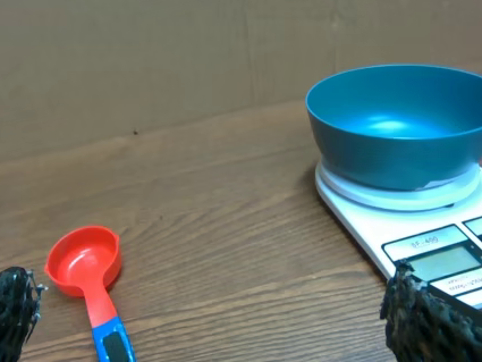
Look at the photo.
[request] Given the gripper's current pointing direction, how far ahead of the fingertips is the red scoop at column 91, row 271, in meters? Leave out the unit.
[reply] 0.180
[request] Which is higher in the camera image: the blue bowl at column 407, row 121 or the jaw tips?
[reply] the blue bowl at column 407, row 121
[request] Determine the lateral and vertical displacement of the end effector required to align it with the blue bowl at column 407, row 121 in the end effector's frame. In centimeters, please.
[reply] right: 21.2 and down: 6.8
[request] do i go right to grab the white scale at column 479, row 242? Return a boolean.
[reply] true
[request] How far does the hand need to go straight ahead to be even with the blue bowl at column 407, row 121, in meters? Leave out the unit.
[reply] 0.308
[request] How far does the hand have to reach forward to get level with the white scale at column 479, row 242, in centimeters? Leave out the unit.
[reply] 15.4
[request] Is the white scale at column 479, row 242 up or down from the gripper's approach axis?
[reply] down
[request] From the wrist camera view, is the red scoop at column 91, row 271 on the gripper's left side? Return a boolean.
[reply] true
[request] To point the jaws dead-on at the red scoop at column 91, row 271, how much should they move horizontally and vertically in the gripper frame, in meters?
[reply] left: 0.109 and down: 0.164
